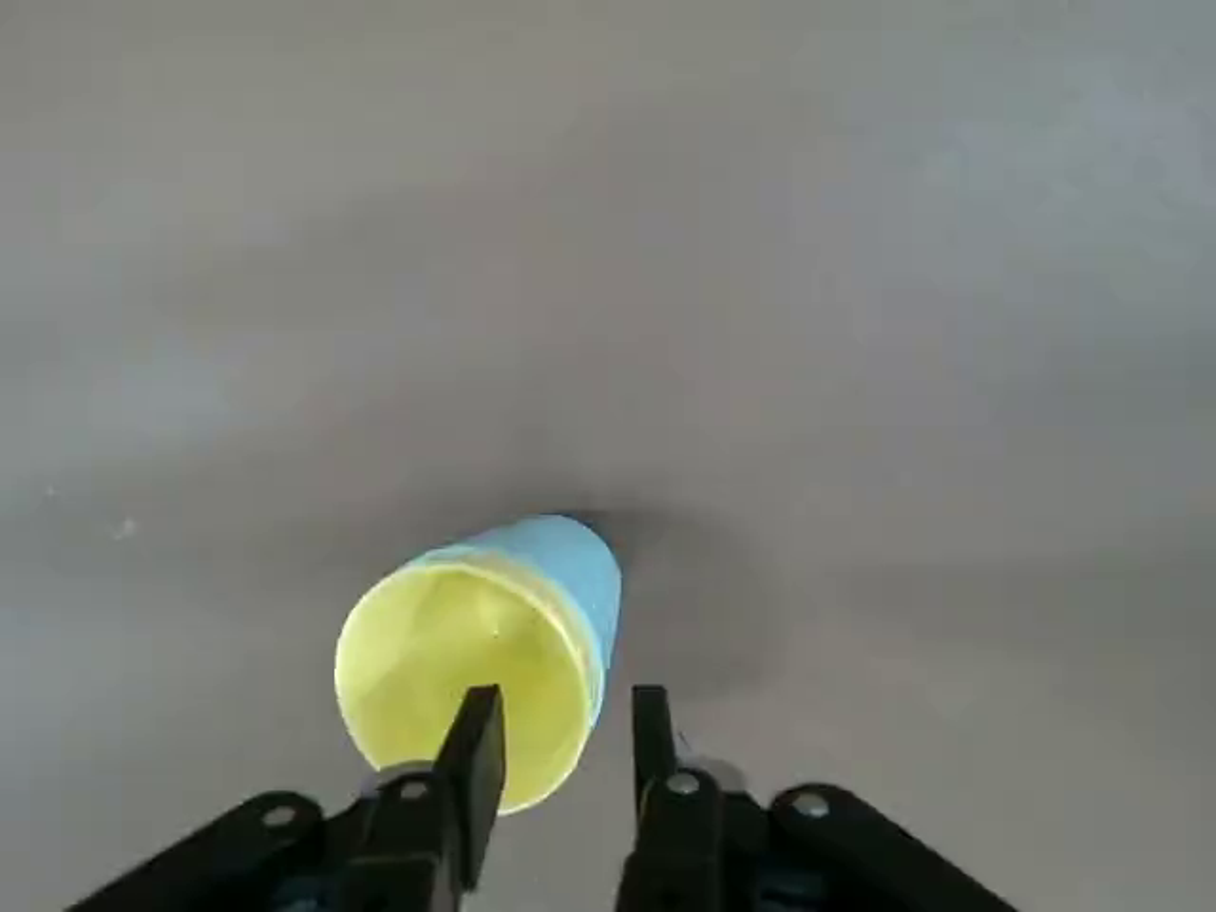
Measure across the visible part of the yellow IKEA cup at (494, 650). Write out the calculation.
Actual size: about 6.7 cm
Opposite edges: (358, 603), (602, 688)
Apparent size = sqrt((602 - 358)^2 + (688 - 603)^2) = 258 px
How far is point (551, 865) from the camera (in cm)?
32.6
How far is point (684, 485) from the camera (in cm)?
28.9
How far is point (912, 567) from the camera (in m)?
0.276
